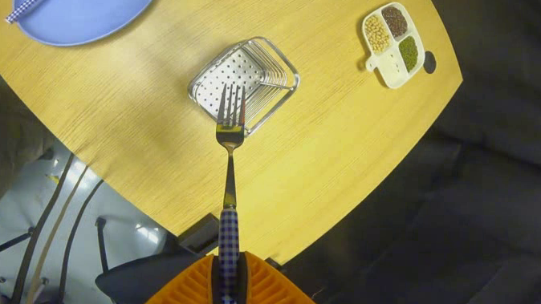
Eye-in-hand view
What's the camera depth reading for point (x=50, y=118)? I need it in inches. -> 9.9 inches
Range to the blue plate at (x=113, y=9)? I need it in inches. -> 9.3 inches
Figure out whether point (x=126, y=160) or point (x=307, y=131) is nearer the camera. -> point (x=126, y=160)
